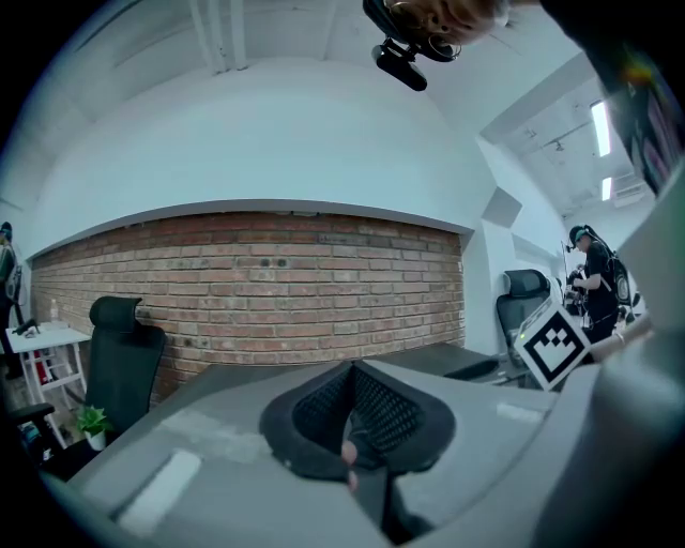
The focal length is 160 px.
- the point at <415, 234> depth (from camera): 83.8 cm
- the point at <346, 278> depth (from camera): 72.2 cm
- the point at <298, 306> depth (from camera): 66.0 cm
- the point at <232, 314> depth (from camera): 59.0 cm
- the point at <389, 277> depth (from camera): 77.3 cm
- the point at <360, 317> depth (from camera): 71.9 cm
